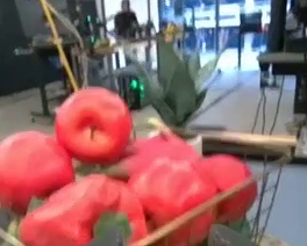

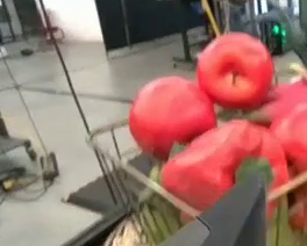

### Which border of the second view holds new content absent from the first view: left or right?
Left.

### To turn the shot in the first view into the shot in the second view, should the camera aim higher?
No.

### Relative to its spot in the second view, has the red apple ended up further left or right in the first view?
Left.

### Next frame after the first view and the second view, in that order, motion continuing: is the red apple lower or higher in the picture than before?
Higher.

